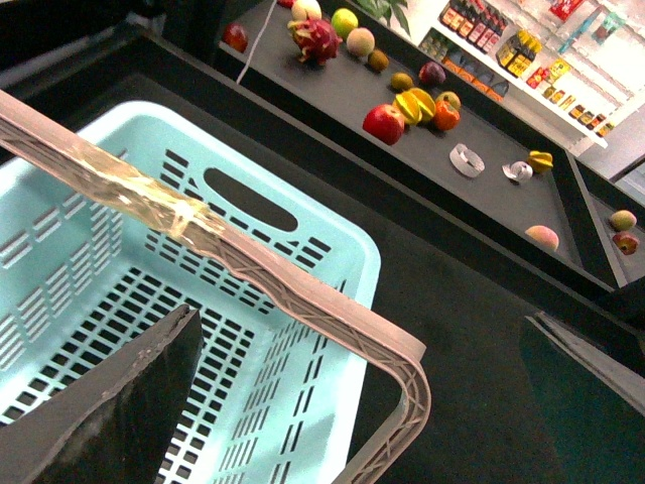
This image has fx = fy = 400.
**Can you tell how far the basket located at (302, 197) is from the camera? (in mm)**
408 mm

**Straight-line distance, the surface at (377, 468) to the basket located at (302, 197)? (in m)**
0.261 m

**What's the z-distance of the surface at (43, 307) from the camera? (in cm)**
36.6 cm

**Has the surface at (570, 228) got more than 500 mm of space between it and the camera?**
yes

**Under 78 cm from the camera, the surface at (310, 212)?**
yes

